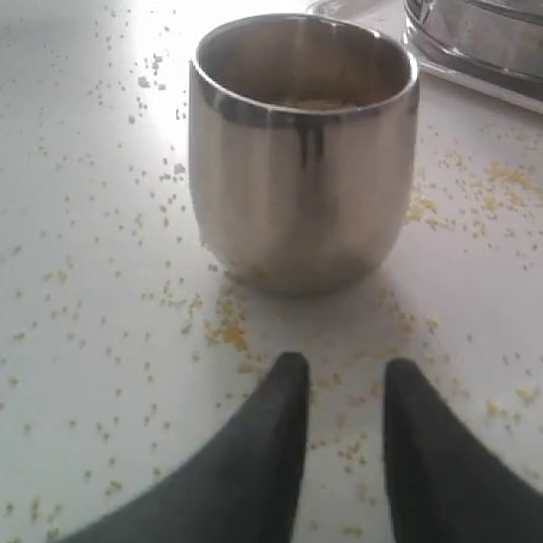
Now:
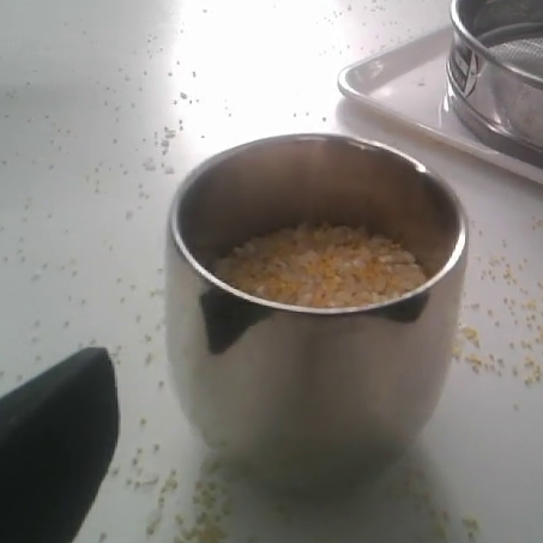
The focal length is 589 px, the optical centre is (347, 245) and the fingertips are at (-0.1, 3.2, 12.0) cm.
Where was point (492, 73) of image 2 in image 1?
out of view
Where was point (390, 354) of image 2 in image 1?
[365, 159]
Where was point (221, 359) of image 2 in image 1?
[238, 162]
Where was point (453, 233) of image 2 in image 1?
[408, 76]
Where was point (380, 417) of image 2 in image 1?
[359, 220]
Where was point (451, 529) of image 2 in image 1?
[417, 326]
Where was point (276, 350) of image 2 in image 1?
[280, 150]
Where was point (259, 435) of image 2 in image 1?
[269, 236]
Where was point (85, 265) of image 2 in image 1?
[100, 158]
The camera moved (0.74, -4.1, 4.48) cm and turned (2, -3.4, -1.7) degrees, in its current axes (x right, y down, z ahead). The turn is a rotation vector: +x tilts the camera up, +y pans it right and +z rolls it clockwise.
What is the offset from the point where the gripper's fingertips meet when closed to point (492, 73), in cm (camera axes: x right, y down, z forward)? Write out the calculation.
Same point in image 1: out of view, so can't triangulate
Depth by eye ≈ 30.2 cm
Right of the camera = (x − centre x) × depth / focal length = (492 − 347) × 30.2 / 589 = 7.4 cm
Down from the camera = (y − centre y) × depth / focal length = (73 − 245) × 30.2 / 589 = -8.8 cm
Offset = (right, down, depth) − fingertips = (7.4, -8.8, 30.2) − (-0.1, 3.2, 12.0) = (7.5, -12.0, 18.2) cm
Between the fingers? no
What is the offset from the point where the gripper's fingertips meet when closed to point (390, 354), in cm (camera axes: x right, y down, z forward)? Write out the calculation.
Same point in image 1: (365, 159)
Lens distortion: small
Corrected for the turn = (365, 159) rotated by (-2, 3.4, 1.7) degrees = (402, 181)
Shift in y = 181 − 354 = -173 px
Pixels from centre = 181 − 245 = -64 px
Depth = (focal length × move down − pixels from centre × move ahead) / shift = (589 × (-4.1) − (-64) × 4.48) / (-173) = (-2414.9 − (-286.72)) / (-173) = -2128.18 / (-173) = 12.3 cm
Right of the camera = (x − centre x) × depth / focal length = (390 − 347) × 12.3 / 589 = 0.9 cm
Down from the camera = (y − centre y) × depth / focal length = (354 − 245) × 12.3 / 589 = 2.3 cm
Offset = (right, down, depth) − fingertips = (0.9, 2.3, 12.3) − (-0.1, 3.2, 12.0) = (1.0, -0.9, 0.3) cm
Between the fingers? maybe
